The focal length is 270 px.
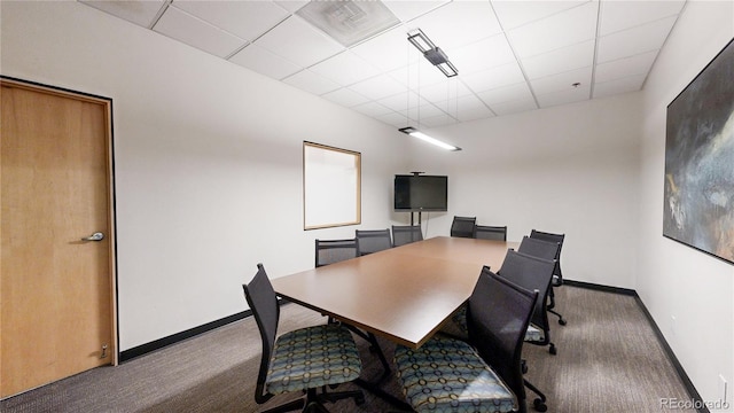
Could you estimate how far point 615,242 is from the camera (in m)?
3.87

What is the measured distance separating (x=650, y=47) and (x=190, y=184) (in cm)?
470

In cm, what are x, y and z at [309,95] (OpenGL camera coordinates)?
(-82, 156, -378)

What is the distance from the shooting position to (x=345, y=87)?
359 cm

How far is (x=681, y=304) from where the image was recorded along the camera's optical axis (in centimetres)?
203

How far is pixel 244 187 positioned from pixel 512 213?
4.31 metres

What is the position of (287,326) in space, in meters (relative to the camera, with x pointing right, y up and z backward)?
(-0.86, -1.29, -2.89)

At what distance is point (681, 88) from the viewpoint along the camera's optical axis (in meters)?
2.12

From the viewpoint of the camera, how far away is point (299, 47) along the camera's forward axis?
2.63 metres

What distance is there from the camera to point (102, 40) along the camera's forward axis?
2.12m

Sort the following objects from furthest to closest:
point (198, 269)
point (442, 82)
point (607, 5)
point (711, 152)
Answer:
point (442, 82), point (198, 269), point (607, 5), point (711, 152)

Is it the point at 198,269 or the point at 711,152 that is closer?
the point at 711,152

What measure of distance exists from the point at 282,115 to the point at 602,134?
458 centimetres

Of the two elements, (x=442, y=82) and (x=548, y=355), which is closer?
(x=548, y=355)

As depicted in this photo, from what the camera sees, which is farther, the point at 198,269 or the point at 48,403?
the point at 198,269

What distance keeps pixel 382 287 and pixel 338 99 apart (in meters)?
3.11

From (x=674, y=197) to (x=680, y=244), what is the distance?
38 cm

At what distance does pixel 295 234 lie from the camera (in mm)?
3668

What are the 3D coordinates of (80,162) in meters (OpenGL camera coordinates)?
(-2.25, 0.35, -2.10)

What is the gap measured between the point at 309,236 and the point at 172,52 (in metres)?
2.52

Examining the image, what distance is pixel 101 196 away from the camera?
219 cm

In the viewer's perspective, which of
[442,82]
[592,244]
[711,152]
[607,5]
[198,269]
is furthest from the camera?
[592,244]

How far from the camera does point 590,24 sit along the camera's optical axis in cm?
226
